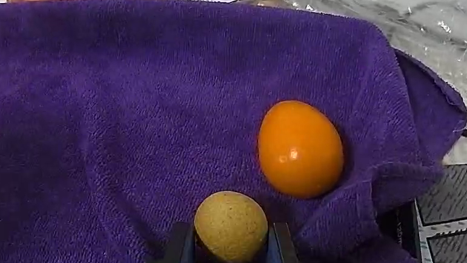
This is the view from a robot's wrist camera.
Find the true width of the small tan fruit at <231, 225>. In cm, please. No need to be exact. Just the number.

2

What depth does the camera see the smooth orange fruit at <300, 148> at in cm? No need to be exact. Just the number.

13

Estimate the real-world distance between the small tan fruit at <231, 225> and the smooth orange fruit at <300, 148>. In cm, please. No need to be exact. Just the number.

4

